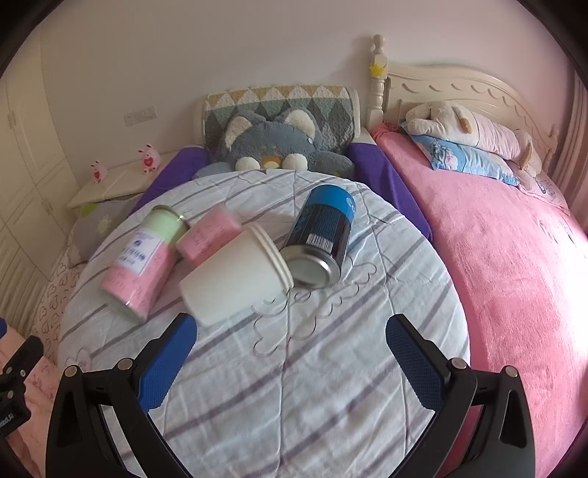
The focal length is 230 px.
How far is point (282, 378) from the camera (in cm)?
17.7
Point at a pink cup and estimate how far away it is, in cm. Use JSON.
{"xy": [217, 228], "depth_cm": 23.2}
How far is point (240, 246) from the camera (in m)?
0.198
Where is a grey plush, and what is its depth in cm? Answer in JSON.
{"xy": [266, 138], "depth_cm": 77.8}
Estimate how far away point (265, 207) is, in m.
0.334
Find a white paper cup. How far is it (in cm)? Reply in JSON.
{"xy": [248, 271], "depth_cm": 19.1}
